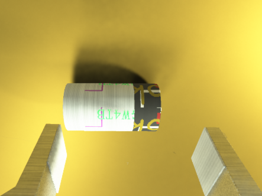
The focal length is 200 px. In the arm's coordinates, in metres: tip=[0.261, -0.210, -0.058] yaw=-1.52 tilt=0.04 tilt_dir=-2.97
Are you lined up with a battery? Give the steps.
Battery: pixel (112, 107)
Spot straight below the gripper: (128, 110)
Gap right in the picture ≈ -0.010 m
Gap up in the picture ≈ 0.002 m
Picture right, in the arm's axes = (cos(yaw), sin(yaw)) = (cos(-1.52), sin(-1.52)) = (0.051, -0.999)
Picture up, in the arm's axes = (-sin(yaw), cos(yaw)) = (0.999, 0.051)
Move = gap right × picture right + gap up × picture up = -0.010 × (0.051, -0.999) + 0.002 × (0.999, 0.051) = (0.001, 0.010) m
New position = tip + move = (0.261, -0.210) + (0.001, 0.010) = (0.262, -0.200) m
Length of the move = √(0.001² + 0.010²) = 0.010 m
Lined up (within 0.02 m)? 0.010 < 0.02, so yes
